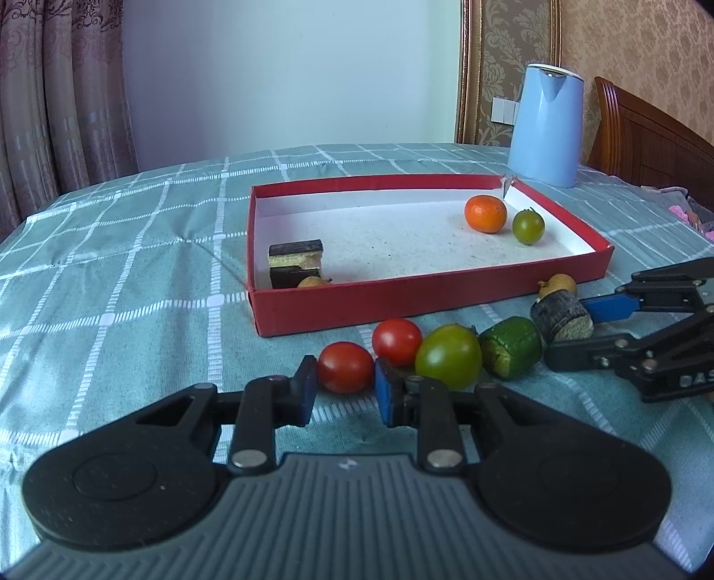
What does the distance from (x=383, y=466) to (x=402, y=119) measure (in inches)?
47.57

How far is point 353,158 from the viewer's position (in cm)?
56.2

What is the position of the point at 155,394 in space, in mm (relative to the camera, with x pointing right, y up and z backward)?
(-103, -60, -150)

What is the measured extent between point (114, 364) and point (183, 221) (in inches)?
8.21

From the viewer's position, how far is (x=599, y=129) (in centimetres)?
94.2

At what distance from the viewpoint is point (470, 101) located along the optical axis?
3.077 feet

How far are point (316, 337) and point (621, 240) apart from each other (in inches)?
16.43

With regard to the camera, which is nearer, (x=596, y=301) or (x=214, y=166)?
(x=596, y=301)

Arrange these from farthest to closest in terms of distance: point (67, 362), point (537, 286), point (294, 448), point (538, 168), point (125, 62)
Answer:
point (125, 62)
point (538, 168)
point (537, 286)
point (67, 362)
point (294, 448)

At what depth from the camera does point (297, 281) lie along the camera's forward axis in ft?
0.681

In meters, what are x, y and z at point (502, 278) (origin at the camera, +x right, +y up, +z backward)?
(0.106, 0.003, -0.211)

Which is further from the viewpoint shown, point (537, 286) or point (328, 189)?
point (328, 189)

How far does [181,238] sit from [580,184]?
0.717m

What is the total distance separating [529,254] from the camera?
0.937ft

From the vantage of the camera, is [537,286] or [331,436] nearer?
[331,436]

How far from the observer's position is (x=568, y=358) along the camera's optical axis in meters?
0.154

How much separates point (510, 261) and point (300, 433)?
23.3cm

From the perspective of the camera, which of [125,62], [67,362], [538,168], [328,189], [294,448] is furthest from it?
[125,62]

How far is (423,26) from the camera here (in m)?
0.878

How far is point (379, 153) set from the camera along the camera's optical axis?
0.602 m

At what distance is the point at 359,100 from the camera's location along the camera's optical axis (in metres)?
1.040

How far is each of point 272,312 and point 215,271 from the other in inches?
3.89

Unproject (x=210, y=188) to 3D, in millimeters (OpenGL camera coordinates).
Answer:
(-191, 131, -423)
